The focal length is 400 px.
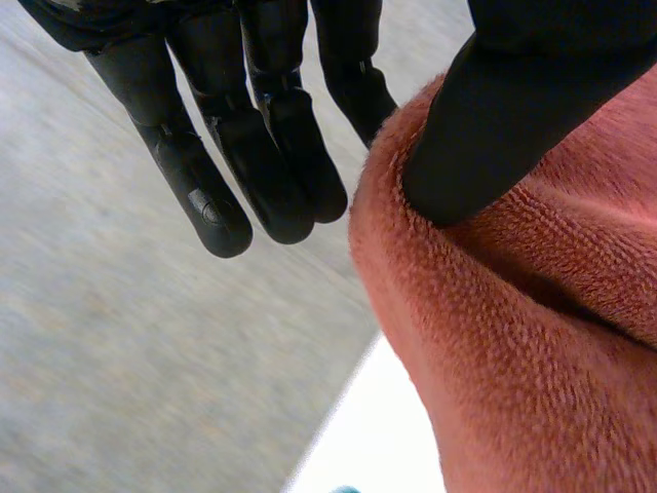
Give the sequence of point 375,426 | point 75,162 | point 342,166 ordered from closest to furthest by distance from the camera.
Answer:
1. point 375,426
2. point 75,162
3. point 342,166

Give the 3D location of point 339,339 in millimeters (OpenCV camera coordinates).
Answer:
(17, 155, 699)

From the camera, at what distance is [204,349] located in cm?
63.7

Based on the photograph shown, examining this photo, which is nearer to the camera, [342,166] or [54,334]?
[54,334]

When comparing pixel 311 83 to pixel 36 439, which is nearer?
pixel 36 439

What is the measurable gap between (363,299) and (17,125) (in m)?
0.613

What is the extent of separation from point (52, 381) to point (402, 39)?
0.863 meters

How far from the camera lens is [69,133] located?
62.5cm

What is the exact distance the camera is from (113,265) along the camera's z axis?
617mm

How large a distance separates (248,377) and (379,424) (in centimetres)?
23.7

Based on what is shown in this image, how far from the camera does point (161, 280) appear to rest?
2.078ft

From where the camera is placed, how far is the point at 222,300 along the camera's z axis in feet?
2.147

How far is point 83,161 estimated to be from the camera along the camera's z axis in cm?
62.5

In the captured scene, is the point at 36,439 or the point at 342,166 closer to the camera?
the point at 36,439

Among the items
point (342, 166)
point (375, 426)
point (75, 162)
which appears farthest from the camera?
point (342, 166)

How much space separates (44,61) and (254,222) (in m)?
0.411

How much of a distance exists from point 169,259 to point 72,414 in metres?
0.260

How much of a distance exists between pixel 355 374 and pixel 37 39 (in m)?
0.748

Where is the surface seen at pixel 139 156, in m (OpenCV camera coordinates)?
(-0.308, -0.151, 0.649)

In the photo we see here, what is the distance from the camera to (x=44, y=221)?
599 mm

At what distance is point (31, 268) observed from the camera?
587 millimetres

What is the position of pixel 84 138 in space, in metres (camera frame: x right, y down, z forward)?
(-0.386, -0.177, 0.630)

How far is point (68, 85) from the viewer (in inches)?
24.97
